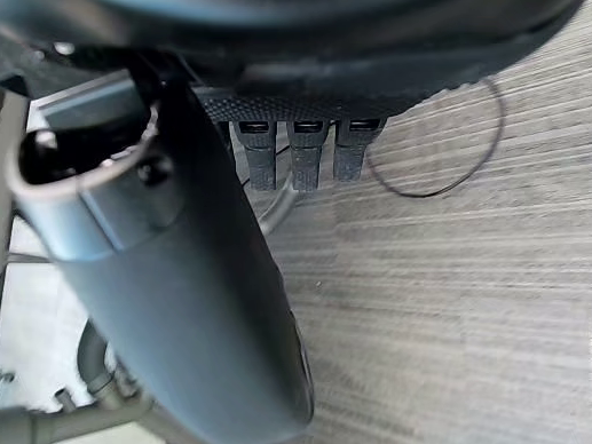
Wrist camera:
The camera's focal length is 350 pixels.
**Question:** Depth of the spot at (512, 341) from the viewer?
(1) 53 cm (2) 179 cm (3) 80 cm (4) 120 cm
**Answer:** (1)

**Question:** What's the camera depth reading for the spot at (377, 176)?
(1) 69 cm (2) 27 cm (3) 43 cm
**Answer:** (1)

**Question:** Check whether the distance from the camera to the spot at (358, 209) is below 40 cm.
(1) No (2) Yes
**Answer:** (1)

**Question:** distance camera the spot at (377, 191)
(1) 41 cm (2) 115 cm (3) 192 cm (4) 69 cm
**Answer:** (4)

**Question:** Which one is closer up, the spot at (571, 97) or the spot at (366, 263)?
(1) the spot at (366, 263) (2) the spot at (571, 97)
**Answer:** (2)

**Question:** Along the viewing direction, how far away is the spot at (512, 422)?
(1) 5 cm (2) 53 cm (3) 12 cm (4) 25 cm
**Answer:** (2)

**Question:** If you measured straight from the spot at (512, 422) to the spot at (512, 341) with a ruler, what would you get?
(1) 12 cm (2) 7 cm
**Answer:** (1)

